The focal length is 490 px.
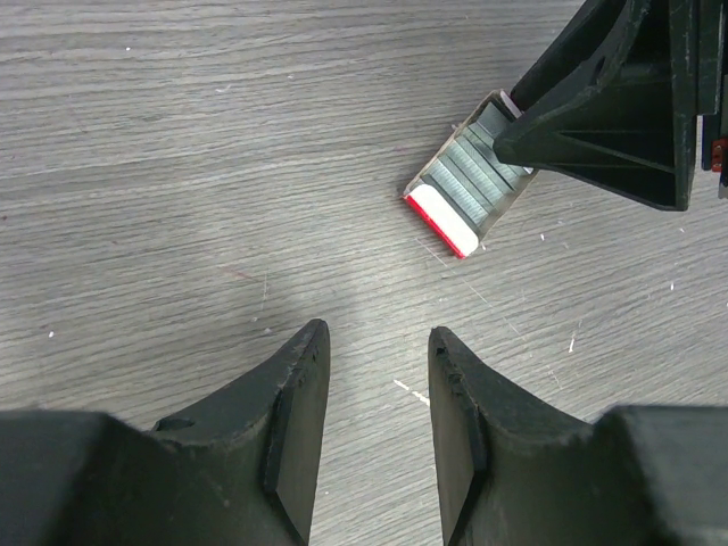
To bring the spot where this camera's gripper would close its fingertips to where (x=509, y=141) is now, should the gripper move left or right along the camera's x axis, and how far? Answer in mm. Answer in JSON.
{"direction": "right", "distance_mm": 56}

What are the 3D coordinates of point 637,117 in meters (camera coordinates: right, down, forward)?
(0.088, -0.050, 0.154)

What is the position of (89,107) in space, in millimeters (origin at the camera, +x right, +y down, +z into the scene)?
(-95, -57, 173)

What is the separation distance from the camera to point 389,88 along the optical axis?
211 mm

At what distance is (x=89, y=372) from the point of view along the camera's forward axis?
0.172 metres

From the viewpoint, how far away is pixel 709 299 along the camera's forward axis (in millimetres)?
279

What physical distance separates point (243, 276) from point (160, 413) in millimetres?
58

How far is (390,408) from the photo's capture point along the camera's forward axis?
21.1 centimetres

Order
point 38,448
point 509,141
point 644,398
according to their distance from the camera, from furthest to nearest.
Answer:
point 644,398, point 509,141, point 38,448

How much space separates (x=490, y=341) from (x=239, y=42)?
16.6 cm

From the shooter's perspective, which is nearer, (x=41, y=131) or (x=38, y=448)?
(x=38, y=448)

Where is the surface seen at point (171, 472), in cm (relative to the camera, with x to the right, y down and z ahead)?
(-1.8, 1.9, 4.7)

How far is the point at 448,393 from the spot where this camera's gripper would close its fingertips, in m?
0.056

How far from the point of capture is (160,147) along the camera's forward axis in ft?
0.593

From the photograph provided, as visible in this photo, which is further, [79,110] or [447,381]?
[79,110]

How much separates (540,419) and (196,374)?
0.466ft

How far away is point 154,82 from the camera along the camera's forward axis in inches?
7.09

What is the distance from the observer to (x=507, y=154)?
0.673 feet

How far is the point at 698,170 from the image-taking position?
0.276 m

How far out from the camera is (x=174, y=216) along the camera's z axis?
0.182m

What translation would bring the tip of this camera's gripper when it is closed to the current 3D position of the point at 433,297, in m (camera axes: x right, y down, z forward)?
(0.028, -0.008, 0.069)

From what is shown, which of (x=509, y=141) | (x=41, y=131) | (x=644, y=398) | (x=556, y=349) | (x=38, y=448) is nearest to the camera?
(x=38, y=448)

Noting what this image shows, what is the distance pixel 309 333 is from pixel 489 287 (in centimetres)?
12.2

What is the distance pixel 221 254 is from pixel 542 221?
0.496 feet

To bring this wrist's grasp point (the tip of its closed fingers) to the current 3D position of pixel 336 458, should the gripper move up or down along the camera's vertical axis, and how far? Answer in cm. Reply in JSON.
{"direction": "down", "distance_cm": 5.8}

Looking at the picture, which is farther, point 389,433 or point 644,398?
point 644,398

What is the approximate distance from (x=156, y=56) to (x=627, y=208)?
0.234m
